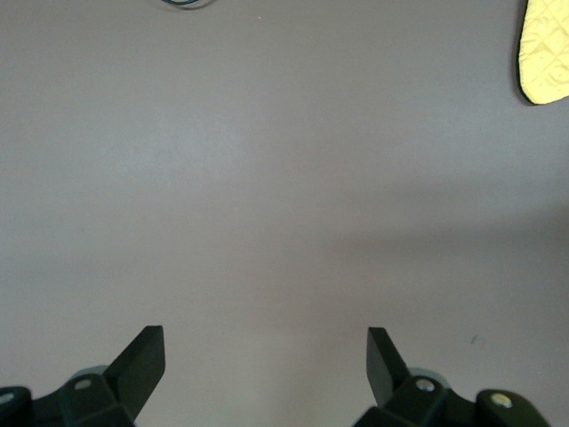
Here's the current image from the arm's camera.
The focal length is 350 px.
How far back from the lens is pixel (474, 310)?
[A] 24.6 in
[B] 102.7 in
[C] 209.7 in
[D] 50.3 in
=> A
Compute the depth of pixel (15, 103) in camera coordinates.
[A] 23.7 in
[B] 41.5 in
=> A
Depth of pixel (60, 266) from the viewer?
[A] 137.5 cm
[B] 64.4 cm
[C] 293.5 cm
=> B
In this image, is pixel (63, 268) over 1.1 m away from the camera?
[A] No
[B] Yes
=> A
